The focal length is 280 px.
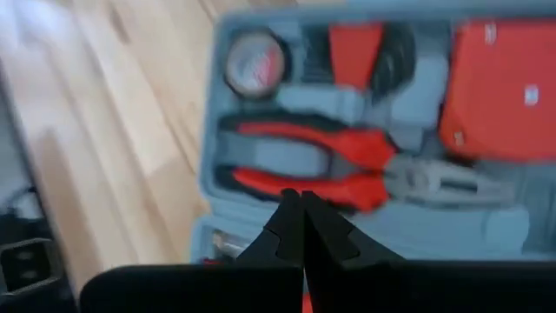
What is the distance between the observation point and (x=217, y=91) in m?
0.187

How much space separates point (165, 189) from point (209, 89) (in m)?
0.095

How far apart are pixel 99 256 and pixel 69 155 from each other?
0.105 m

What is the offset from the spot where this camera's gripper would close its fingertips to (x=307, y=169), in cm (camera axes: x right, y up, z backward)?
(0.7, 1.2, -5.3)

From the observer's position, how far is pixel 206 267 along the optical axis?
3.6cm

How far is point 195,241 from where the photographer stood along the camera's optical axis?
0.649ft

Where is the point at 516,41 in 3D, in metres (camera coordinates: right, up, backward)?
(0.102, 0.050, -0.119)

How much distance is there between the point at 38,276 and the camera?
10.26 inches

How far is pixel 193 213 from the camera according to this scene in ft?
0.721

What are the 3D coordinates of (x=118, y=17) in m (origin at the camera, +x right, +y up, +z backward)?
(-0.144, 0.127, -0.253)

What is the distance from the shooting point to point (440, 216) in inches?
5.53

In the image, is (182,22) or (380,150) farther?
(182,22)

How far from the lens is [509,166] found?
13.3 cm

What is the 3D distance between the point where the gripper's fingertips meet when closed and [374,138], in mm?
62

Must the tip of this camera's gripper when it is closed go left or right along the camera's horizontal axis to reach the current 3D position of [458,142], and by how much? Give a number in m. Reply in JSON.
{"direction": "right", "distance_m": 0.074}

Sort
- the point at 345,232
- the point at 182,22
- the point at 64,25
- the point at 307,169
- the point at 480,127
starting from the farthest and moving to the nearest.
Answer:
1. the point at 64,25
2. the point at 182,22
3. the point at 307,169
4. the point at 480,127
5. the point at 345,232

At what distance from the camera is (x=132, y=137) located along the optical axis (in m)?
0.246

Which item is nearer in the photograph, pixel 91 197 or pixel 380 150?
pixel 380 150

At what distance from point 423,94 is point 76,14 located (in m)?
0.324

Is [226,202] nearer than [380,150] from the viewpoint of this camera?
No

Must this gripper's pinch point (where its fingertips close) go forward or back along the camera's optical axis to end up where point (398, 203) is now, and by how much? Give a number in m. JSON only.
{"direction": "forward", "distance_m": 0.037}

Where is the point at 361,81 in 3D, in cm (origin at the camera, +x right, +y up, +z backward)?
(4.7, 4.3, -15.6)

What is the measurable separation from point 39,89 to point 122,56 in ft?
0.415

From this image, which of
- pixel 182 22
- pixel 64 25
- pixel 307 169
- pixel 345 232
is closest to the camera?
pixel 345 232

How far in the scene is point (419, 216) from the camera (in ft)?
0.469

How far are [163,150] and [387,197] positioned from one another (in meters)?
0.175

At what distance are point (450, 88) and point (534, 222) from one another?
76 mm
